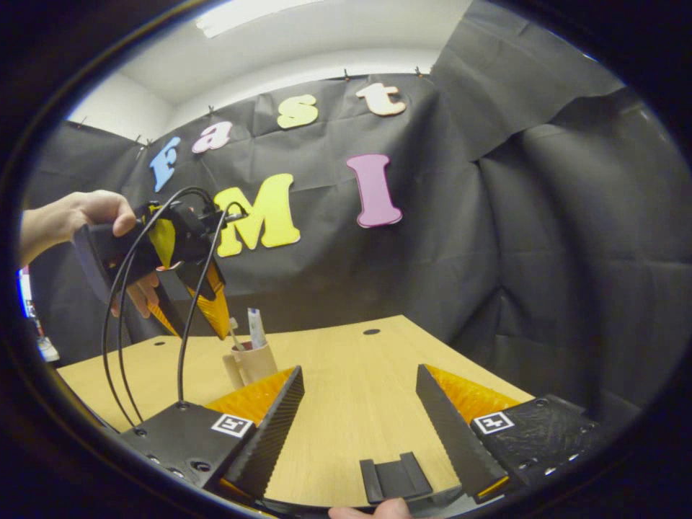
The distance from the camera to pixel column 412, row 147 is 81.4 centimeters.
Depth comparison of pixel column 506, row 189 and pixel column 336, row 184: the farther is pixel column 336, row 184.
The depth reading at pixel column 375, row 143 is 84.3 centimeters.
